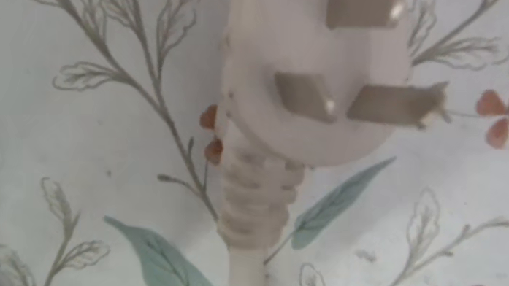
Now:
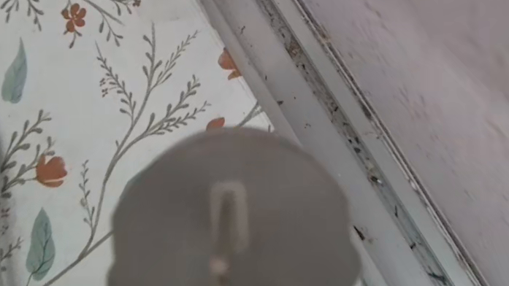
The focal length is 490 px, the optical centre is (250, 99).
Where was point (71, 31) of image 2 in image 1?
out of view
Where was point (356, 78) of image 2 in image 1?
out of view
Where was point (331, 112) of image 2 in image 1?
out of view
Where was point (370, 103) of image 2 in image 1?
out of view
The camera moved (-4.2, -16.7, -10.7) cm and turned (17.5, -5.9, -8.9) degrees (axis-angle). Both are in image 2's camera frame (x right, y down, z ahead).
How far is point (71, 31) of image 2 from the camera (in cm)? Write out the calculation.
In image 1: out of view, so can't triangulate
Depth ≈ 25.7 cm
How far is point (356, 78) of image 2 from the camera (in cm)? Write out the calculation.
In image 1: out of view, so can't triangulate
Depth ≈ 27.6 cm
